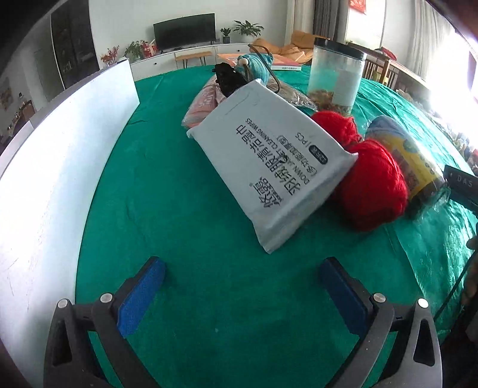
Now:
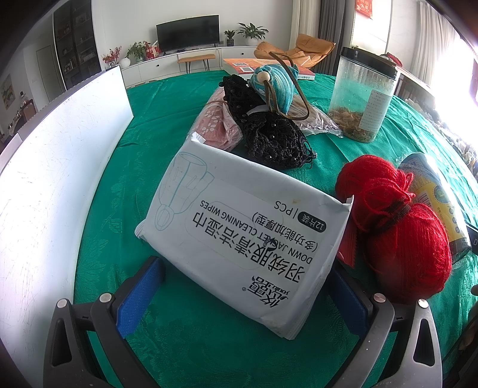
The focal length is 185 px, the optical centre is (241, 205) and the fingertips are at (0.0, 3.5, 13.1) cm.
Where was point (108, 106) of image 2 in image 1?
[118, 93]
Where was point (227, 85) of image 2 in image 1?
[217, 70]
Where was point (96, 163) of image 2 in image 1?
[107, 139]
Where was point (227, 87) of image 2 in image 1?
[218, 72]
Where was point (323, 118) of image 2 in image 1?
[299, 96]
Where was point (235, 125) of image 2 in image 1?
[225, 97]
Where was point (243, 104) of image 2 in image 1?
[231, 84]
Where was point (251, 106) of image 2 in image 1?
[237, 85]
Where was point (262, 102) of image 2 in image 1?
[245, 82]
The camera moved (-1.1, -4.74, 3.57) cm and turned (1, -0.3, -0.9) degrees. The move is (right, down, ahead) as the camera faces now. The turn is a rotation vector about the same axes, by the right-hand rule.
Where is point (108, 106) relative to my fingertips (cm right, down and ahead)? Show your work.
Match in image 1: (118, 93)
Lens distortion: too large to triangulate
Estimated depth ≈ 15.9 cm
Right of the camera ≈ -16.5 cm
Down from the camera ≈ -12.3 cm
From the fingertips = (right, down, depth) - fingertips = (-16.5, -12.3, 15.9) - (0.0, 3.5, 13.1) = (-16.5, -15.8, 2.8) cm
Would the fingertips close on that exact spot? no
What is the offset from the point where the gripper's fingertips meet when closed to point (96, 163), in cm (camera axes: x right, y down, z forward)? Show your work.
Match in image 1: (107, 139)
Lens distortion: too large to triangulate
Estimated depth ≈ 14.8 cm
Right of the camera ≈ -15.5 cm
Down from the camera ≈ -4.6 cm
From the fingertips = (right, down, depth) - fingertips = (-15.5, -4.6, 14.8) - (0.0, 3.5, 13.1) = (-15.5, -8.1, 1.7) cm
Would the fingertips close on that exact spot? no
